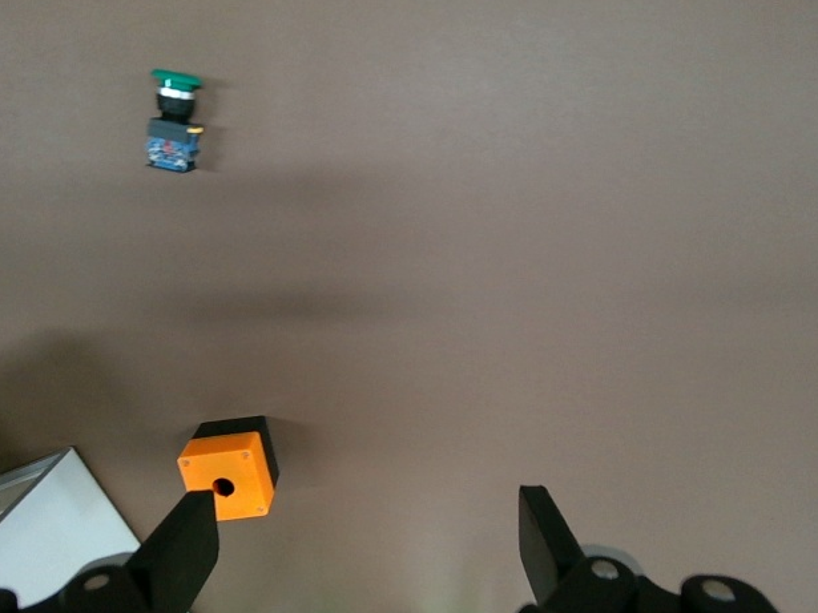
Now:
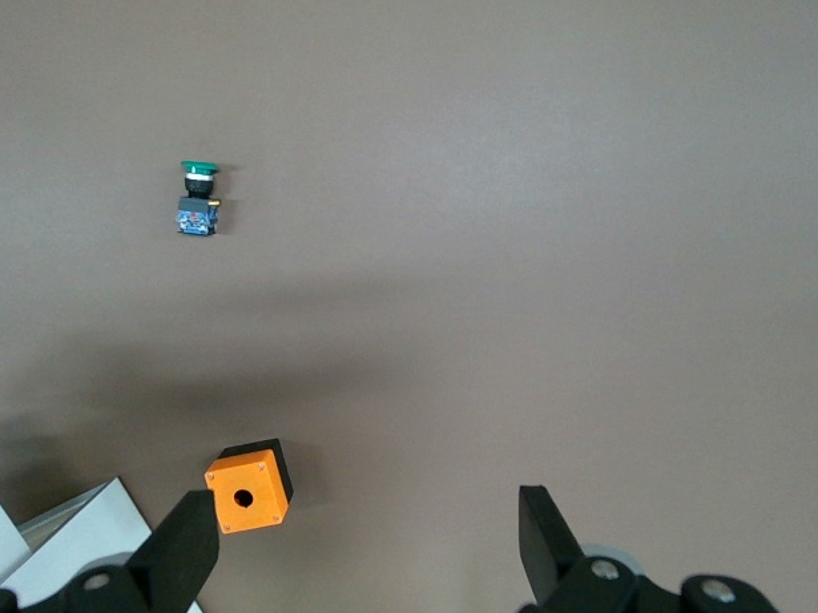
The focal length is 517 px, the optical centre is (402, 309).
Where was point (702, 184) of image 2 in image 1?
[795, 160]
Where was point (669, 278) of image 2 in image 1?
[733, 268]
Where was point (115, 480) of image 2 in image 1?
[70, 451]
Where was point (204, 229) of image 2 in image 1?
[181, 164]
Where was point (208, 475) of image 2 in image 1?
[182, 460]
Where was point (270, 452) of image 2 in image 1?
[256, 436]
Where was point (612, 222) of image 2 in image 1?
[681, 197]
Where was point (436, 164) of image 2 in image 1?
[482, 105]
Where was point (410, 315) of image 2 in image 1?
[430, 288]
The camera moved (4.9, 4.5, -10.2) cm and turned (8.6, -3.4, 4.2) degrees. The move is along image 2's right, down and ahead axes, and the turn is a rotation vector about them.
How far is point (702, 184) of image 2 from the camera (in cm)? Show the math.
Same point in image 1: (795, 160)
Lens distortion: small
Corrected for the turn = (795, 160) rotated by (-8.6, 3.4, -4.2) degrees = (821, 207)
Disparity in x = 821 − 702 = 119 px
Pixels from centre = 821 − 402 = 419 px
Depth = (focal length × move right − pixels from centre × move ahead) / disparity = (517 × 4.9 − 419 × (-10.2)) / 119 = (2533.3 − (-4273.8)) / 119 = 6807.1 / 119 = 57.2 cm
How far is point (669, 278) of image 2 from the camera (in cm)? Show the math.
Same point in image 1: (733, 268)
Lens distortion: small
Corrected for the turn = (733, 268) rotated by (-8.6, 3.4, -4.2) degrees = (775, 319)
Disparity in x = 775 − 669 = 106 px
Pixels from centre = 775 − 402 = 373 px
Depth = (focal length × move right − pixels from centre × move ahead) / disparity = (517 × 4.9 − 373 × (-10.2)) / 106 = (2533.3 − (-3804.6)) / 106 = 6337.9 / 106 = 59.8 cm
